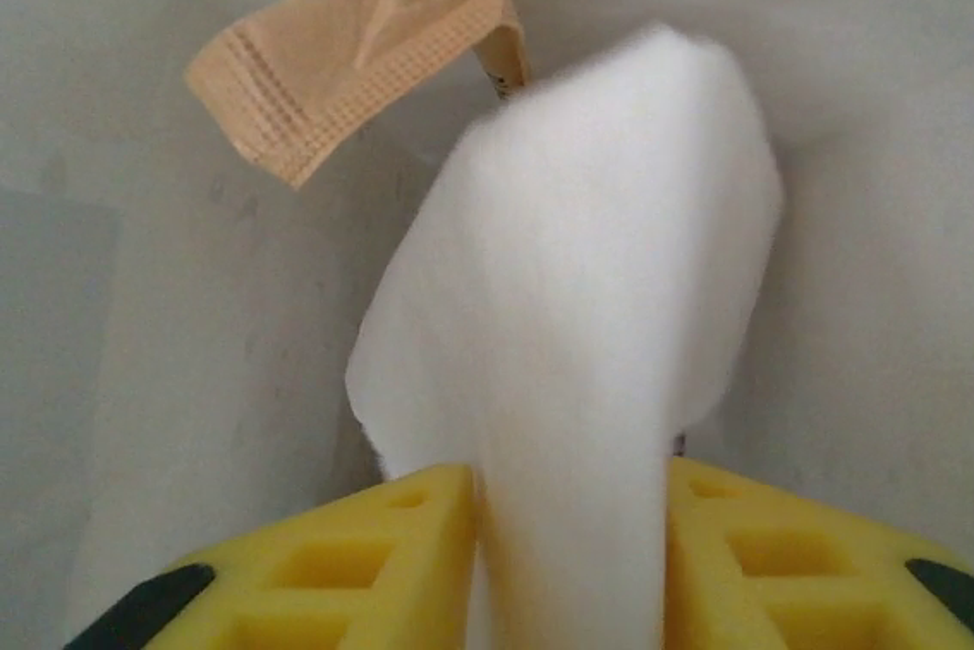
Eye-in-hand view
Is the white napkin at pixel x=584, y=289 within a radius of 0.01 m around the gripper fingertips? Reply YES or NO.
NO
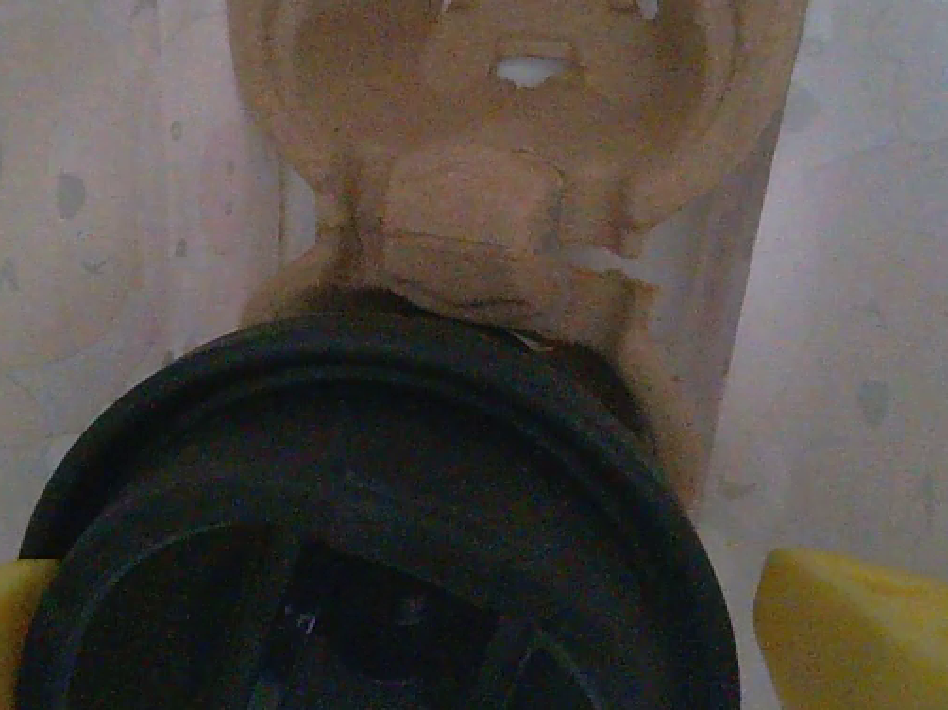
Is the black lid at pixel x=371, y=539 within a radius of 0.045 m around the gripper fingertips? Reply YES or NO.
YES
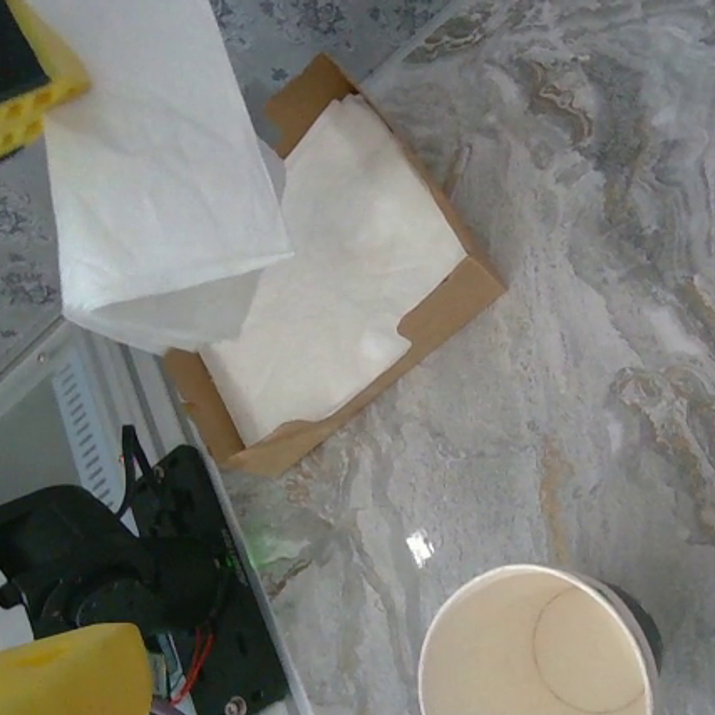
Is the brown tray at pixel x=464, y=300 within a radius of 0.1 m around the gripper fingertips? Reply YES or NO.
NO
